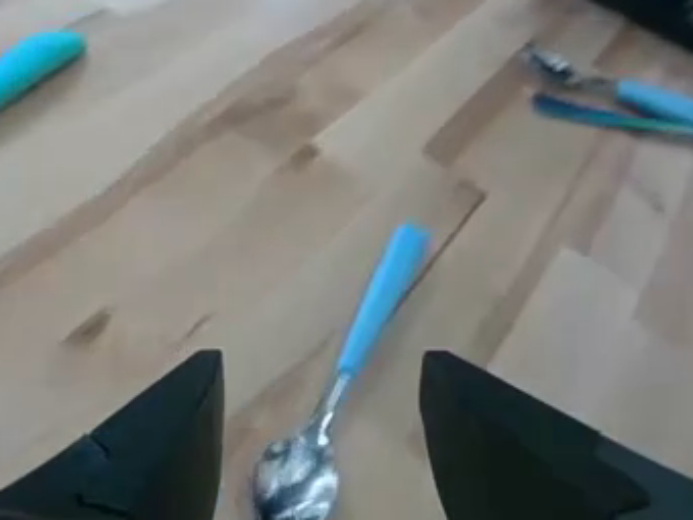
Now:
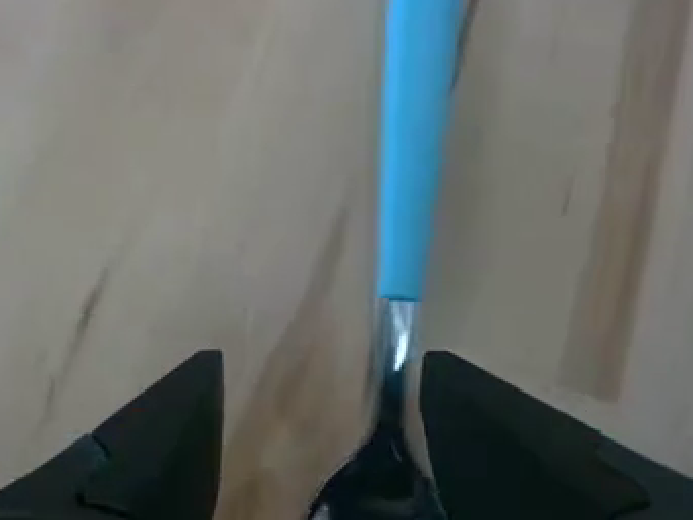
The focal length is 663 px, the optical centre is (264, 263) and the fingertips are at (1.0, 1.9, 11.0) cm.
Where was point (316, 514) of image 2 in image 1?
[270, 461]
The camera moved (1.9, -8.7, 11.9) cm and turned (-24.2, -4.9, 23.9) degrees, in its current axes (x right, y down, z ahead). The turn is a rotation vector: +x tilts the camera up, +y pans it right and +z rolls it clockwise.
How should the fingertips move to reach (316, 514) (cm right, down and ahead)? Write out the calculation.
Same point in image 1: (270, 461)
Lens distortion: small
Without the rotation = (270, 461) rotated by (24.2, 4.9, -23.9) degrees = (346, 152)
Disparity in y = 152 − 514 = -362 px
Pixels from centre = 152 − 263 = -111 px
Depth = (focal length × move down − pixels from centre × move ahead) / disparity = (663 × (-8.7) − (-111) × 11.9) / (-362) = (-5768.1 − (-1320.9)) / (-362) = -4447.2 / (-362) = 12.3 cm
Right of the camera = (x − centre x) × depth / focal length = (316 − 264) × 12.3 / 663 = 1.0 cm
Down from the camera = (y − centre y) × depth / focal length = (514 − 263) × 12.3 / 663 = 4.7 cm
Offset = (right, down, depth) − fingertips = (1.0, 4.7, 12.3) − (1.0, 1.9, 11.0) = (0.0, 2.8, 1.3) cm
Between the fingers? no
